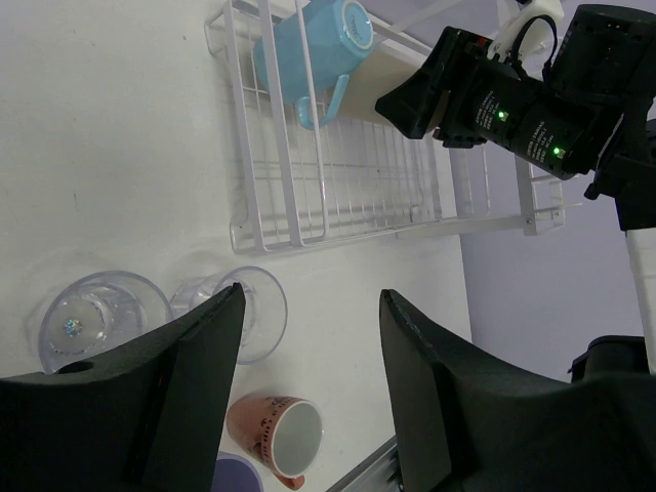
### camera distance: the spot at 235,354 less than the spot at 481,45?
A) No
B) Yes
B

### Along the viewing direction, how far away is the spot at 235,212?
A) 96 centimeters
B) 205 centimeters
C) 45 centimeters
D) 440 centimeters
C

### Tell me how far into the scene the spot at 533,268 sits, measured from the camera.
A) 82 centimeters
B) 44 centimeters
A

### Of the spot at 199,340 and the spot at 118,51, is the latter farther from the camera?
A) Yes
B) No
A

